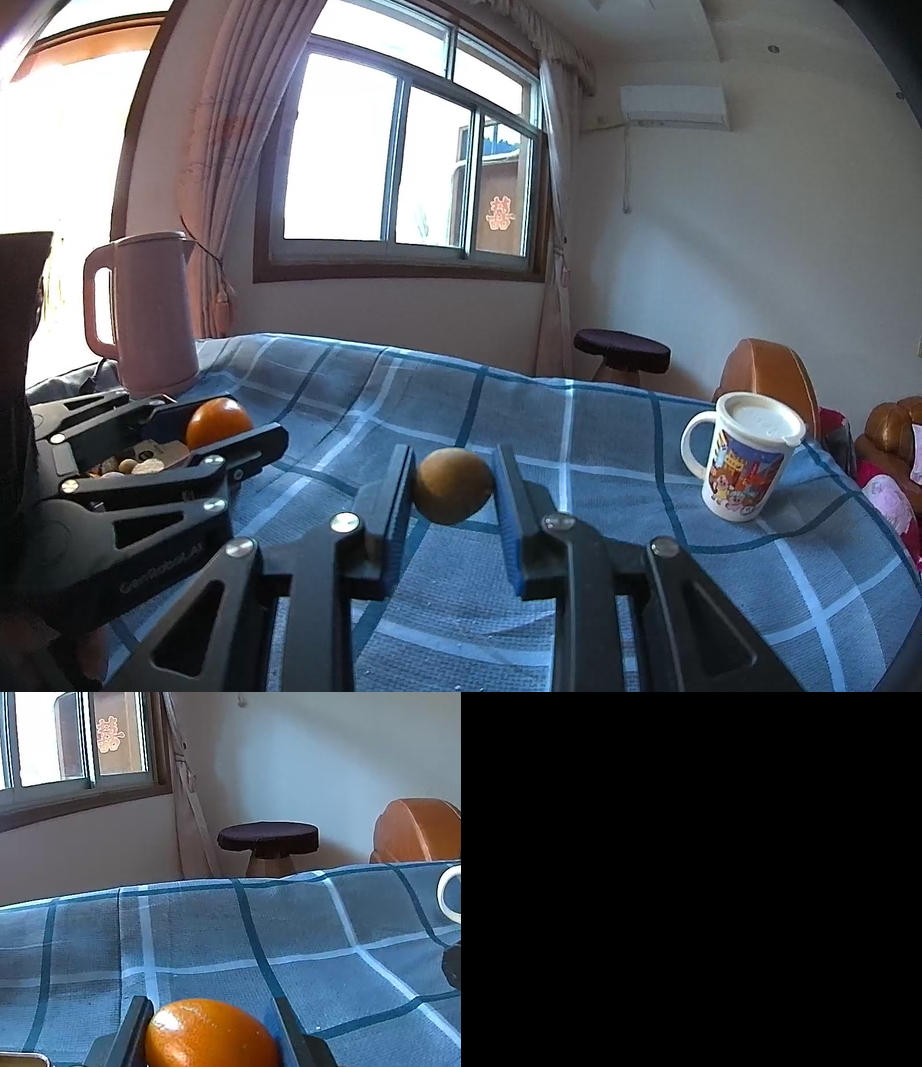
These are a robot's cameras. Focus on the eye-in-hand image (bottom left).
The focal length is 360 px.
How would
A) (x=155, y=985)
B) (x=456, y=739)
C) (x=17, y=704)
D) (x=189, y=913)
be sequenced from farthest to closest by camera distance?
(x=456, y=739), (x=17, y=704), (x=189, y=913), (x=155, y=985)

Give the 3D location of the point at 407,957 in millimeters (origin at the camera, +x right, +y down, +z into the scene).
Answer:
(180, 75, 329)

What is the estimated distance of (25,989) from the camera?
289 mm

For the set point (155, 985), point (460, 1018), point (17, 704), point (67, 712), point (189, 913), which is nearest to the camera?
point (460, 1018)

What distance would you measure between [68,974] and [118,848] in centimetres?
164.3

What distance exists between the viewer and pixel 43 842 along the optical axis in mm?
1353

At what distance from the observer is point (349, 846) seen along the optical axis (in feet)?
8.036

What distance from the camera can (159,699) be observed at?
7.164 feet

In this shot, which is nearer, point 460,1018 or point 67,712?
point 460,1018

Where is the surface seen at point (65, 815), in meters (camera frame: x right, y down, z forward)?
(-0.721, -0.295, 1.471)

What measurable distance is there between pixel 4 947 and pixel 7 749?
4.117ft

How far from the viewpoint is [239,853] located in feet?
8.139

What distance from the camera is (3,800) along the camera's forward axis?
1.195 metres

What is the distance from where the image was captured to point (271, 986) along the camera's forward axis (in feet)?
0.982

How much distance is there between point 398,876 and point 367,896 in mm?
61

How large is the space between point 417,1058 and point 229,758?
2.538 metres

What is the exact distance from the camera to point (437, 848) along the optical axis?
3.694 feet

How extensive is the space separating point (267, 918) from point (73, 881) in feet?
4.557

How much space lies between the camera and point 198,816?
245.2 cm

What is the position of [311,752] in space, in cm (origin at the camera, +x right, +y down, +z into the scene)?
(56.0, -87.4, 234.1)

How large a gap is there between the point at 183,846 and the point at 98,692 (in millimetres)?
1189

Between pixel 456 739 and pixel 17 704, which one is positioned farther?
pixel 456 739

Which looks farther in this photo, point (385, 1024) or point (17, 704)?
point (17, 704)
